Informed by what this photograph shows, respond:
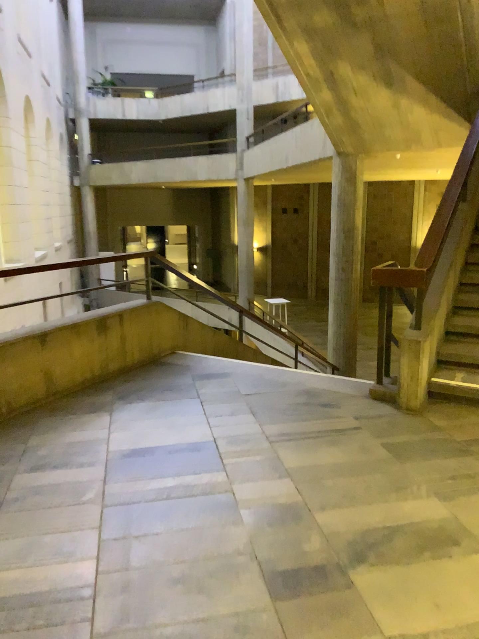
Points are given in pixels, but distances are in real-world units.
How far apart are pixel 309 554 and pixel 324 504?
360 millimetres

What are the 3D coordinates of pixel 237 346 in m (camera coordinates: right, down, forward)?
(-0.01, 0.32, 4.95)

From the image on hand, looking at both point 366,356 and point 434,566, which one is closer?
point 434,566

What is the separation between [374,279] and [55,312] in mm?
2240

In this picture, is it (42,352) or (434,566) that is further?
(42,352)

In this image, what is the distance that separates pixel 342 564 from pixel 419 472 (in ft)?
2.83

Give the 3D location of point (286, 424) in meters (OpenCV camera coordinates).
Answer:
(0.30, 0.69, 3.26)

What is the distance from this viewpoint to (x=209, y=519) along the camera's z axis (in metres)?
2.29

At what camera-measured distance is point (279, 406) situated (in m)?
3.55

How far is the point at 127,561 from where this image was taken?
2018mm

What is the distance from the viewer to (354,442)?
3.01 meters

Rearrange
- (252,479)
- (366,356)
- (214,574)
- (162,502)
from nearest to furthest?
(214,574) < (162,502) < (252,479) < (366,356)

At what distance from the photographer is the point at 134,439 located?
3059 millimetres

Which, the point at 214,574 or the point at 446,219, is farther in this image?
the point at 446,219

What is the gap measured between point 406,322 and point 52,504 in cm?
260

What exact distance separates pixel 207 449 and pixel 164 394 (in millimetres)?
930

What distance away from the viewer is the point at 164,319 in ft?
15.8

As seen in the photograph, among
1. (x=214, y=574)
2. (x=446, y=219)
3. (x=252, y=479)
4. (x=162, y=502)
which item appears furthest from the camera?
(x=446, y=219)

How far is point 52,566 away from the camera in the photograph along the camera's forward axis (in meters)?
1.99

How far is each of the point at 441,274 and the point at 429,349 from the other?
1.67ft

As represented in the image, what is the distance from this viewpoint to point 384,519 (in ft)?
7.45

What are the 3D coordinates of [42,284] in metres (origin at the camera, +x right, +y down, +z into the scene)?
(-1.36, -0.19, 3.68)

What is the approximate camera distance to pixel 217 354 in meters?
4.75
